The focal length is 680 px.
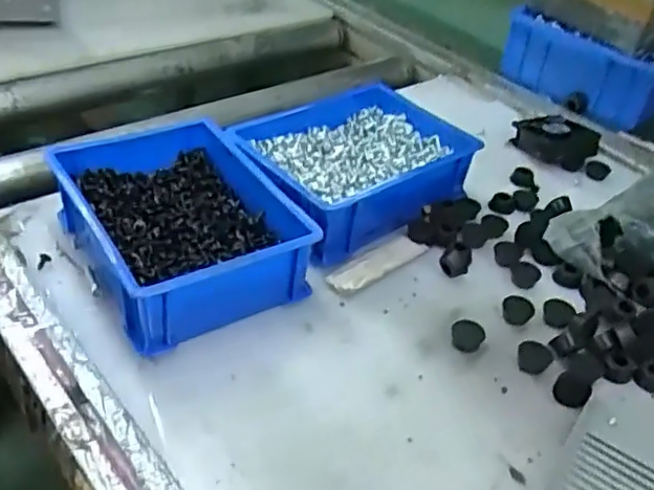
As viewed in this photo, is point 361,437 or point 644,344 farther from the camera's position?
point 644,344

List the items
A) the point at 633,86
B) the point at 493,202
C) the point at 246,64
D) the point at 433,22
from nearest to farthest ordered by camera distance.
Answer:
the point at 493,202 → the point at 633,86 → the point at 246,64 → the point at 433,22

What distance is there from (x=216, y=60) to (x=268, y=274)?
526mm

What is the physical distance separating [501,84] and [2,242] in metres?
0.625

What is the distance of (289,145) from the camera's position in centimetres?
61.6

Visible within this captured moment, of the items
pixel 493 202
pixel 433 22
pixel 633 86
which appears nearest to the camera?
pixel 493 202

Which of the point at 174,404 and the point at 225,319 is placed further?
the point at 225,319

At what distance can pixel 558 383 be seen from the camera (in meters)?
0.473

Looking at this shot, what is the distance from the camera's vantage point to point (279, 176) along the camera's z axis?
21.10 inches

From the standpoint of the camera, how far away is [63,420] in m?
0.420

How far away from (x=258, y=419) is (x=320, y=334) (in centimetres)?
8.7

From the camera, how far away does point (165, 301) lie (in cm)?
44.2

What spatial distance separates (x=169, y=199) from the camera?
57.0 cm

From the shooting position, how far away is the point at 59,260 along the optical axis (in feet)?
1.755

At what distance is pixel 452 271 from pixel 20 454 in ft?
3.633

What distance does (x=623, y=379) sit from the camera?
0.486m

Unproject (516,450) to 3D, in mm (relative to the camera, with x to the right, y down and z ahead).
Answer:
(121, 132, 434)

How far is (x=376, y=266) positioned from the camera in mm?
558

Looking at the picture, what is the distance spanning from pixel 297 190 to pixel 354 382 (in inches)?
6.26

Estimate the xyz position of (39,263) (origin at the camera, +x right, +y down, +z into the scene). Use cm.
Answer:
(-22.3, 1.4, 52.6)

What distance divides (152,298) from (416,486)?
0.661 ft

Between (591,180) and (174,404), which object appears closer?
(174,404)

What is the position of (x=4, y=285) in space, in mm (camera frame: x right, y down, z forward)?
(-242, 30, 510)
